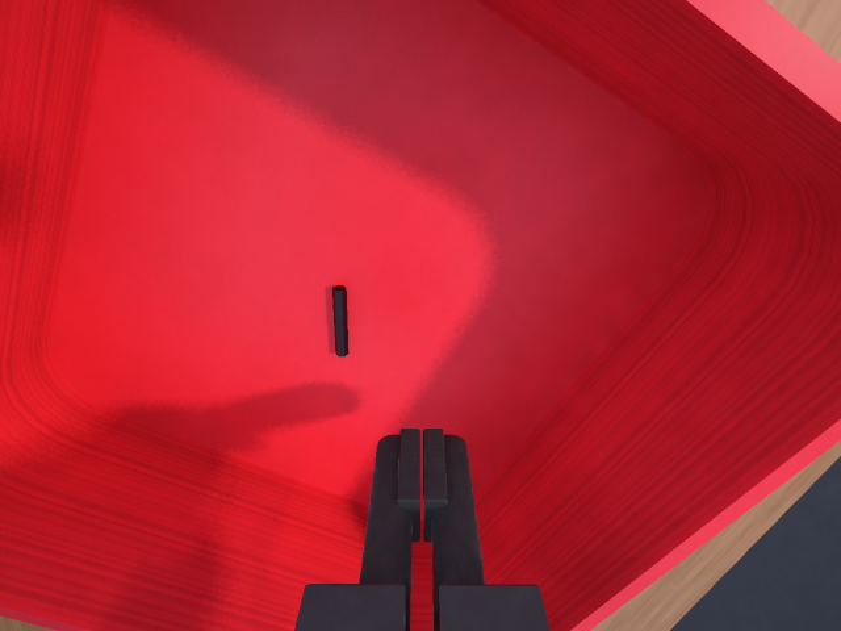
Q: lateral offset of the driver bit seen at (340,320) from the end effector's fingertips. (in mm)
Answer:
Something like 34 millimeters to the left.
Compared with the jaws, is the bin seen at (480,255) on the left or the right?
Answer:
My answer: right.
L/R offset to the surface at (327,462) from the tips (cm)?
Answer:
Looks like 4.9 centimeters to the left.
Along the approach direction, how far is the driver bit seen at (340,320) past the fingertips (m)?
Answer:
0.039 meters along the approach axis.
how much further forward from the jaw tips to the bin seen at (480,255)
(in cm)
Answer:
It's 4.4 centimeters.
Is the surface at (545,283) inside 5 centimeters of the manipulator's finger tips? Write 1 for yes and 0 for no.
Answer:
0
